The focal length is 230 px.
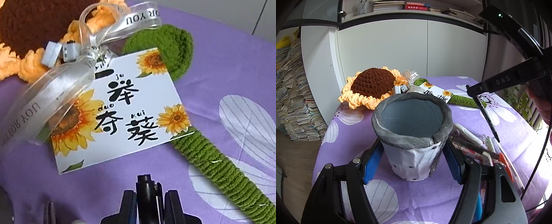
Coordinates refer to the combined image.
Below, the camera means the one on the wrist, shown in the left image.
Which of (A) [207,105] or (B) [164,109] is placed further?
(A) [207,105]

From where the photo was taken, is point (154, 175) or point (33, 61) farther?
point (33, 61)

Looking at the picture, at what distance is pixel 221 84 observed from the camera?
0.799 ft

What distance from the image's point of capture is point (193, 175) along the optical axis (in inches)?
7.31

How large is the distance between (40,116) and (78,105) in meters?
0.035

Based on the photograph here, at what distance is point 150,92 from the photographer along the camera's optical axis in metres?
0.192

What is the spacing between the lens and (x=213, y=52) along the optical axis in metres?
0.272

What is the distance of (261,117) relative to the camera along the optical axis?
0.720 ft

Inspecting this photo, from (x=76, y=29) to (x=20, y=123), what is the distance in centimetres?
10.3

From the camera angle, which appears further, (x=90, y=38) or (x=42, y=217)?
(x=90, y=38)

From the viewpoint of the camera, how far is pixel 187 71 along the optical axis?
0.823 feet

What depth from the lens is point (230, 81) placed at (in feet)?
0.811

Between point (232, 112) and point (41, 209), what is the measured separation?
0.201 meters

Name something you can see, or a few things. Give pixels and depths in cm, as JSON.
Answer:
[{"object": "sunflower card", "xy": [114, 114], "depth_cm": 18.6}]

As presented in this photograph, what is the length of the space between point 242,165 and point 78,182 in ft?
0.478

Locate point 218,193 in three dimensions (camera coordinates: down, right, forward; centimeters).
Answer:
(6.7, 6.7, 17.6)

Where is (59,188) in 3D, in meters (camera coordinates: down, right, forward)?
(0.062, -0.066, 0.177)

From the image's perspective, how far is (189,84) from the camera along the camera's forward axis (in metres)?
0.240
